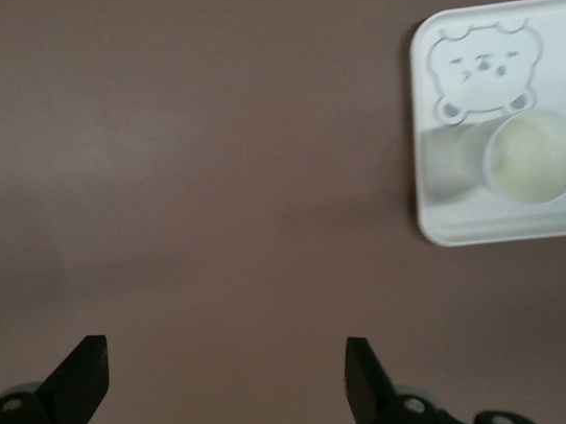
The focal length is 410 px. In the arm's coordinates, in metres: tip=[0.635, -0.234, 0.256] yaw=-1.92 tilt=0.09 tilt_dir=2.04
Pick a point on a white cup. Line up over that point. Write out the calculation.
White cup: at (525, 155)
Where the gripper would land: (256, 228)
Gap right in the picture: about 0.259 m
Gap up in the picture: about 0.073 m
Picture right, in the arm's axes = (cos(yaw), sin(yaw)) = (cos(-1.92), sin(-1.92)) = (-0.342, -0.940)
Picture up, in the arm's axes = (-sin(yaw), cos(yaw)) = (0.940, -0.342)
Move = gap right * picture right + gap up * picture up = 0.259 * (-0.342, -0.940) + 0.073 * (0.940, -0.342) = (-0.020, -0.268) m
Target = tip + move = (0.635, -0.234) + (-0.020, -0.268) = (0.615, -0.502) m
Distance to move = sqrt((-0.020)^2 + (-0.268)^2) = 0.269 m
Lined up already (within 0.02 m)? 0.269 >= 0.02, so no
